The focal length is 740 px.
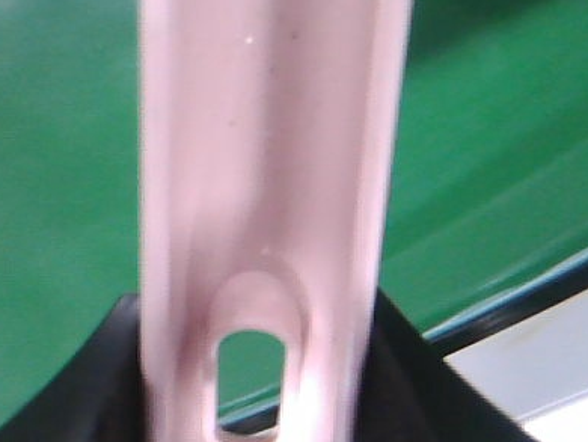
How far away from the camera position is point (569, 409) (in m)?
0.21

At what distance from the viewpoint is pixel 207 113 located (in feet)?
0.33

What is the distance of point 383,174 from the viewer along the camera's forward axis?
10.0 centimetres

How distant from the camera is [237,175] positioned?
10.2 cm

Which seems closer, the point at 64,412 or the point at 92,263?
the point at 64,412

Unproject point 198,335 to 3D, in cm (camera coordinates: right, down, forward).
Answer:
(-1.6, 1.9, 12.3)

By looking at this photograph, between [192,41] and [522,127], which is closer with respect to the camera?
[192,41]

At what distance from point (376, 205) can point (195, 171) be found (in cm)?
2.5

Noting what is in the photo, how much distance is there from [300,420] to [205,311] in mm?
45

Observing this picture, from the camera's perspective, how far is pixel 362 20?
9.6cm

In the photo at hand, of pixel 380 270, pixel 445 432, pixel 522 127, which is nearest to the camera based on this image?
pixel 445 432

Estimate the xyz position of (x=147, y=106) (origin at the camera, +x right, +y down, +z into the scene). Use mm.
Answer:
(-20, -15, 98)

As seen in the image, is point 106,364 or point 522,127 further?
point 522,127

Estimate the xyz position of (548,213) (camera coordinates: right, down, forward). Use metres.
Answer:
(0.070, -0.002, 0.212)

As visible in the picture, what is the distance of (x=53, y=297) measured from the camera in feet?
0.82

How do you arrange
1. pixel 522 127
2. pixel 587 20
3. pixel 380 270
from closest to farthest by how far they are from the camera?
pixel 587 20 < pixel 522 127 < pixel 380 270

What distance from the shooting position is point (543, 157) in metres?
0.20

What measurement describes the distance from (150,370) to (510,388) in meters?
0.15

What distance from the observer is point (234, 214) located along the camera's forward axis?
103 millimetres

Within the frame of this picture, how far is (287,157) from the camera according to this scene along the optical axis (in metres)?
0.10

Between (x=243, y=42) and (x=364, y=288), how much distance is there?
0.04 metres

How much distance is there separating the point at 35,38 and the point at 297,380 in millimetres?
127

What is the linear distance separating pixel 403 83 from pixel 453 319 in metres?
0.10
